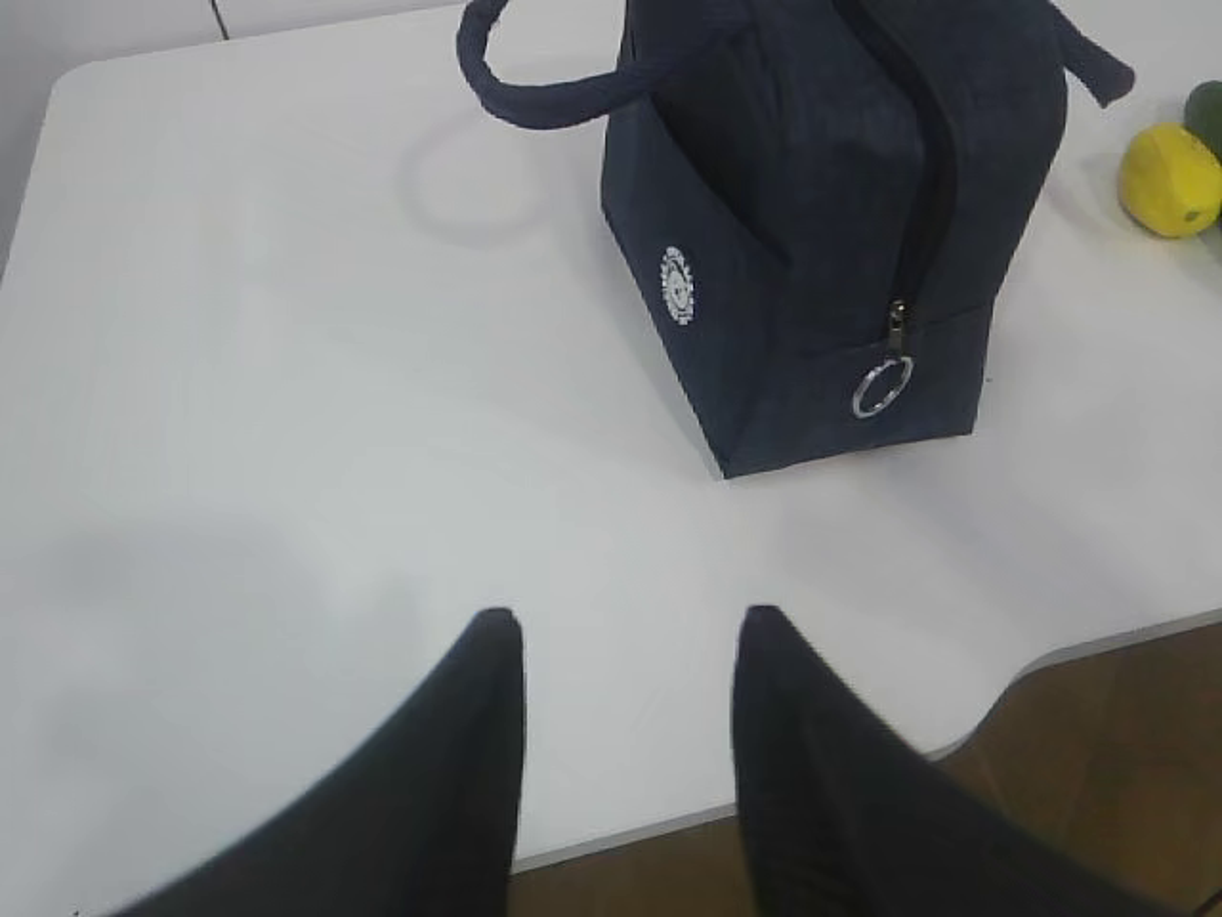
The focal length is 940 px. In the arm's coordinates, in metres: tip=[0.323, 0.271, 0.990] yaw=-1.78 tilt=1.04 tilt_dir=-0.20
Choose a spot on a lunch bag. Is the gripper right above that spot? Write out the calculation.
Lunch bag: at (821, 213)
Where the gripper would land: below the picture
Offset right in the picture ≈ 0.063 m
Offset up in the picture ≈ 0.201 m
Picture right, in the arm's axes = (cos(yaw), sin(yaw)) = (cos(-1.78), sin(-1.78)) = (-0.208, -0.978)
Picture up, in the arm's axes = (-sin(yaw), cos(yaw)) = (0.978, -0.208)
Move = offset right · picture right + offset up · picture up = 0.063 · (-0.208, -0.978) + 0.201 · (0.978, -0.208) = (0.183, -0.103) m
Target = tip + move = (0.323, 0.271) + (0.183, -0.103) = (0.506, 0.168) m
Length of the move = √(0.183² + (-0.103)²) = 0.210 m
Lined up (within 0.02 m)? 0.210 ≥ 0.02, so no
